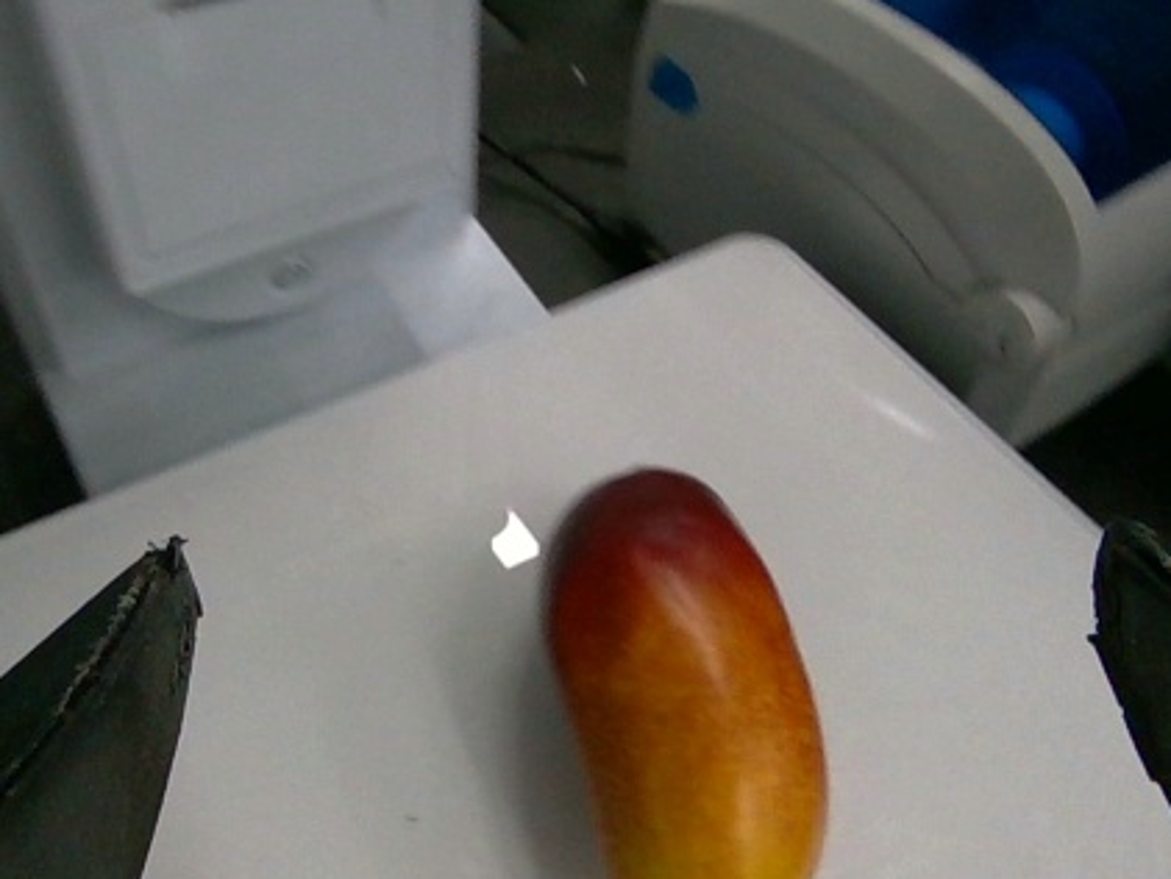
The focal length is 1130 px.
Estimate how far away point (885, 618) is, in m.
0.334
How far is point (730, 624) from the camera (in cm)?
26.2
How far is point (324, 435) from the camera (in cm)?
37.2
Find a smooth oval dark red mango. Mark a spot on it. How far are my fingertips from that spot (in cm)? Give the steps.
Where the fingertips would meet: pixel (637, 561), depth ≈ 10.0 cm
Smooth oval dark red mango: pixel (674, 657), depth ≈ 25.4 cm
Ahead = object depth − fingertip depth = 25.4 − 10.0 = 15.4 cm
Right of the fingertips ≈ 2.2 cm
Down from the fingertips ≈ 5.7 cm
Total distance = √(ahead² + right² + down²) = √(15.4² + 2.2² + 5.7²) = 16.6 cm
